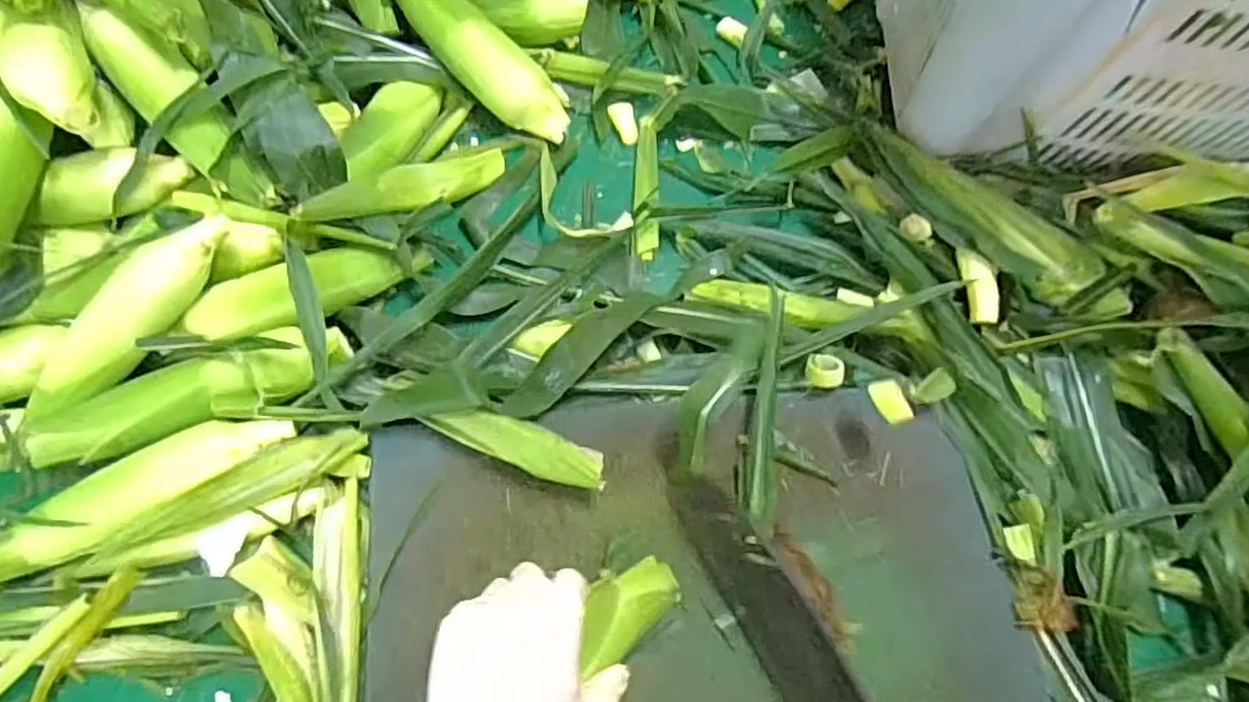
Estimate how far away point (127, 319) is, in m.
0.498
